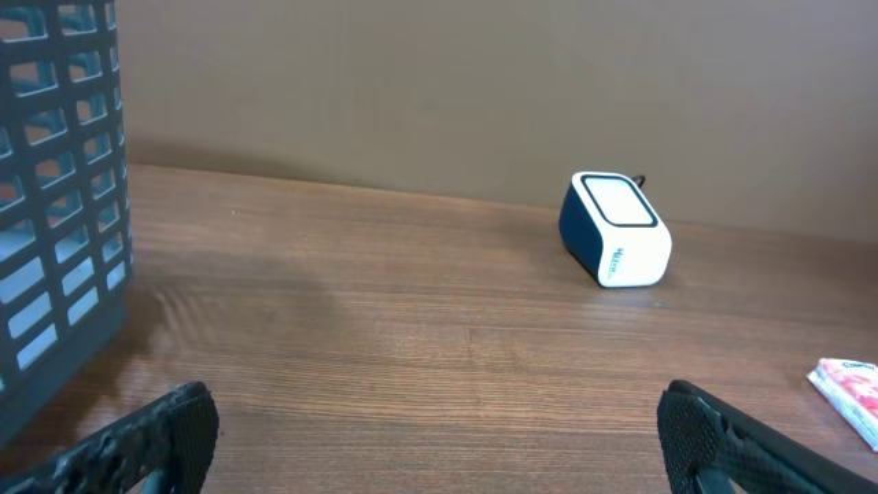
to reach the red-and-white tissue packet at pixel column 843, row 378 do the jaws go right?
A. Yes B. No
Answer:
A
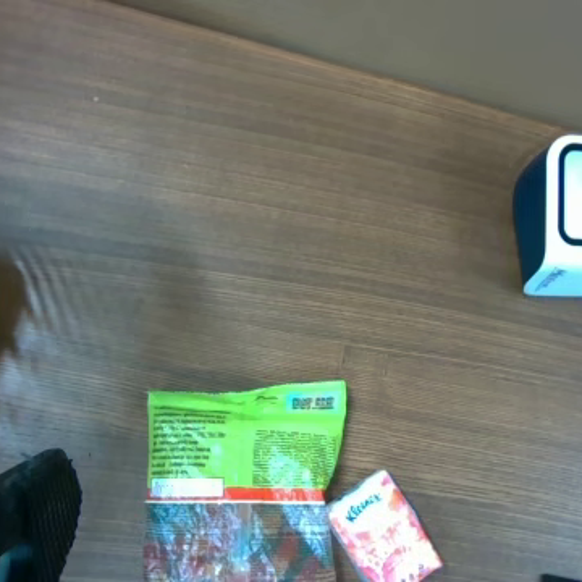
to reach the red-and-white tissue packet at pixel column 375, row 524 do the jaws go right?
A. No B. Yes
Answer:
B
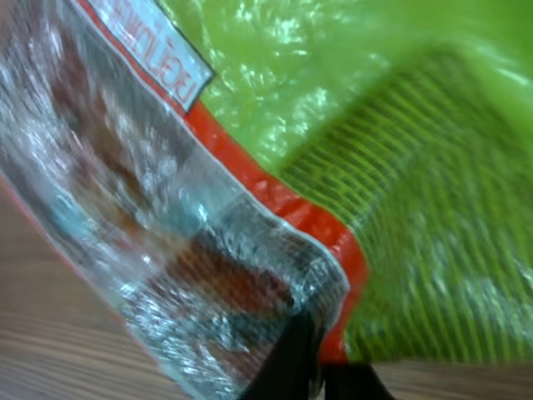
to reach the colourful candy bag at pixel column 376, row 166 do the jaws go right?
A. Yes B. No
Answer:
A
